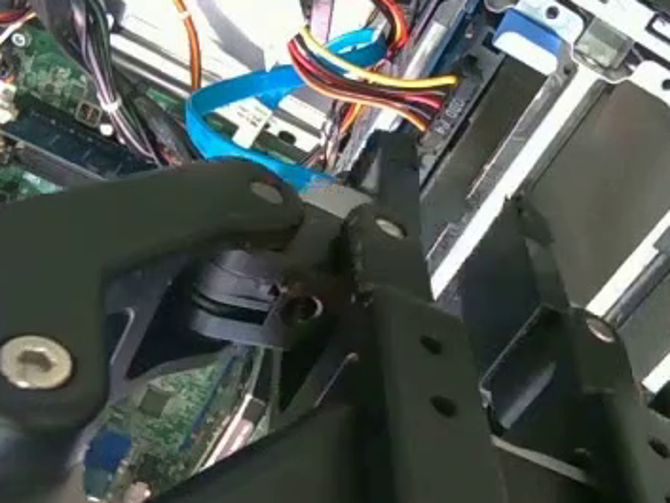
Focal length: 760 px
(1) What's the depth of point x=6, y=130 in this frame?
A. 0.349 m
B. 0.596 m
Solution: A.
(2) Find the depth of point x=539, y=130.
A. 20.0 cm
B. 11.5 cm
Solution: A.
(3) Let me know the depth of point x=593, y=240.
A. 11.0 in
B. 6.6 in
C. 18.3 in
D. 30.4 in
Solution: A.
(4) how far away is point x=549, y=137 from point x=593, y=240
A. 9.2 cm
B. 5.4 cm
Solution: A.
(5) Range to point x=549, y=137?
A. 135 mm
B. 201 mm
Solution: B.
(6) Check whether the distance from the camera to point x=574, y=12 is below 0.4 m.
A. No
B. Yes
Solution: B.
